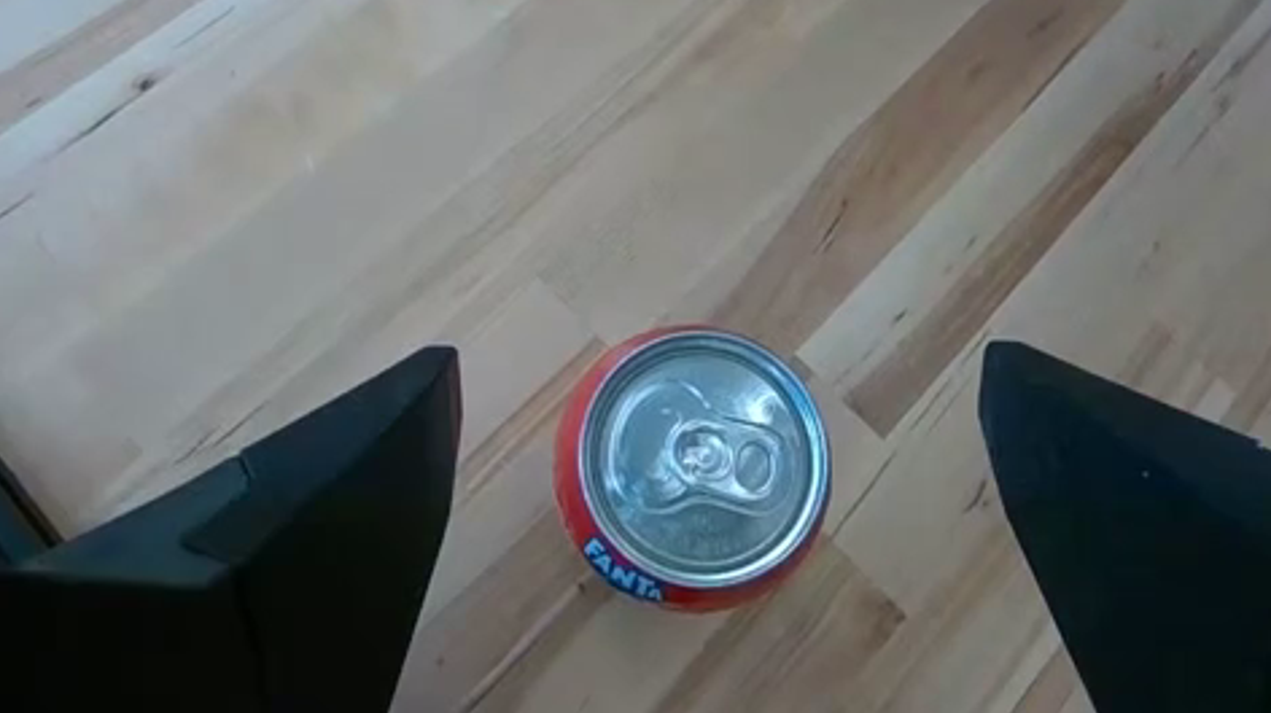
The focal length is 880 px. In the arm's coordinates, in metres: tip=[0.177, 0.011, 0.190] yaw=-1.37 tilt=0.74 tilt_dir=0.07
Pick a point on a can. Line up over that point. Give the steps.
Can: pixel (688, 437)
Spot straight below the gripper: (651, 472)
Error right in the picture ≈ 0.009 m
Error up in the picture ≈ 0.007 m
Picture right, in the arm's axes = (cos(yaw), sin(yaw)) = (cos(-1.37), sin(-1.37)) = (0.199, -0.980)
Picture up, in the arm's axes = (-sin(yaw), cos(yaw)) = (0.980, 0.199)
Move = error right · picture right + error up · picture up = 0.009 · (0.199, -0.980) + 0.007 · (0.980, 0.199) = (0.009, -0.007) m
Goal = tip + move = (0.177, 0.011) + (0.009, -0.007) = (0.186, 0.004) m
Length of the move = √(0.009² + (-0.007)²) = 0.011 m
Lined up before the move (within 0.02 m)? 0.011 < 0.02, so yes
